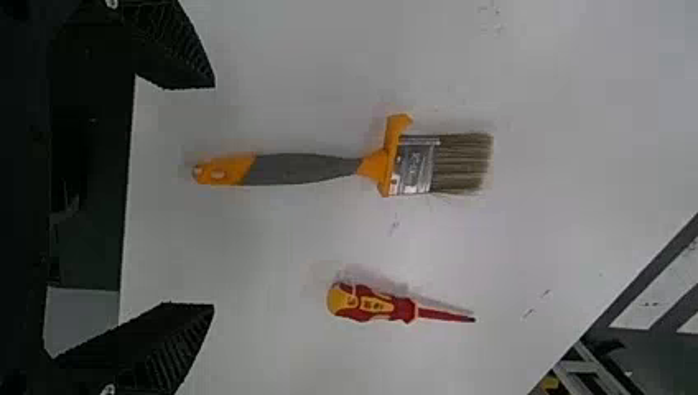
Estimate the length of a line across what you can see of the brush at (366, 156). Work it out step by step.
True size ~ 21.9 cm
Endpoints: (199, 163), (490, 151)
Size in the image = sqrt((490 - 199)**2 + (163 - 151)**2) = 291 px
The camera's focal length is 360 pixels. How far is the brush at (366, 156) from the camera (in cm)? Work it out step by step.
Depth = focal length * true size / size in the image = 360 * 21.9 / 291 = 27.1 cm
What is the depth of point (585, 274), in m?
0.441
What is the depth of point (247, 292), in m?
0.325
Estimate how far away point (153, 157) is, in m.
0.241
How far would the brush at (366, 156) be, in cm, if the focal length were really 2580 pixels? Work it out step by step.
Depth = focal length * true size / size in the image = 2580 * 21.9 / 291 = 194.2 cm
